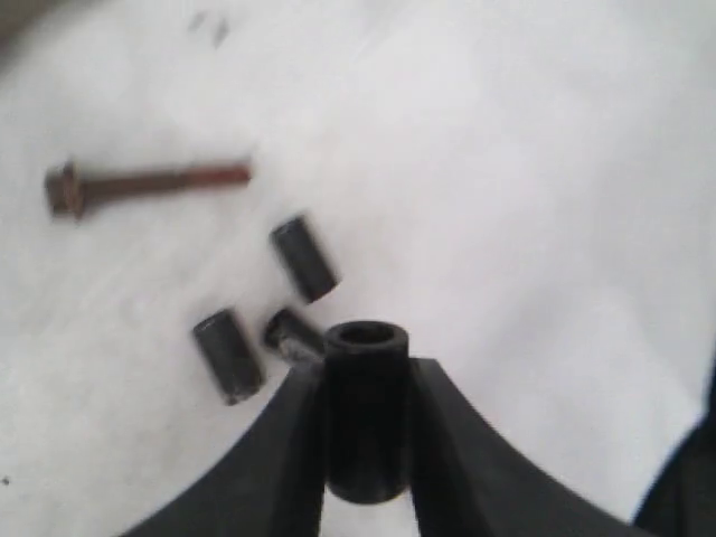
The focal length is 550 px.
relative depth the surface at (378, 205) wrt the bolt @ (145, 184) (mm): 35
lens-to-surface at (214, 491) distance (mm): 70
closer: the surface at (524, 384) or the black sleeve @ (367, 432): black sleeve @ (367, 432)
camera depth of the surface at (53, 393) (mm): 167
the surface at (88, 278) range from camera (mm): 167
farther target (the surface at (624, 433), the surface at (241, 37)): surface at (624, 433)
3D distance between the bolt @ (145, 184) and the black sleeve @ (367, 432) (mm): 109
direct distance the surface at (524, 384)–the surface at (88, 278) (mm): 179
